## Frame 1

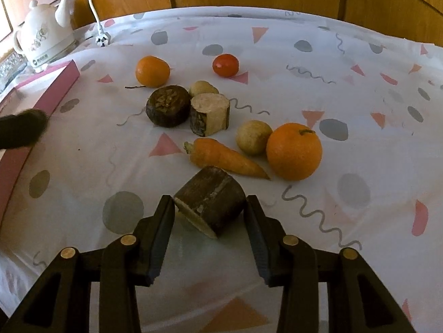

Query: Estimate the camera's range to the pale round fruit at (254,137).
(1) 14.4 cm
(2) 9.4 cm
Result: 1
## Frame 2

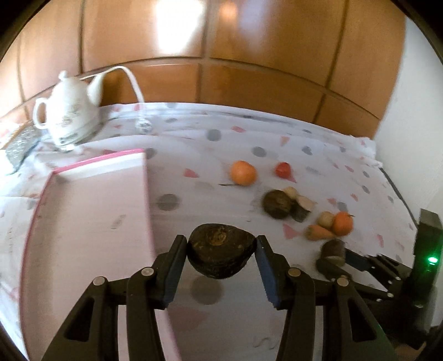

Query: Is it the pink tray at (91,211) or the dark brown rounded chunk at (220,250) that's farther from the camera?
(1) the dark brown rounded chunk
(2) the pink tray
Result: 2
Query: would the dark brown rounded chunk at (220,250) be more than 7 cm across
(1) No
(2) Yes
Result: 1
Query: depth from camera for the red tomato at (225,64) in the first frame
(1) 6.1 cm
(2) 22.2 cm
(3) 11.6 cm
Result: 2
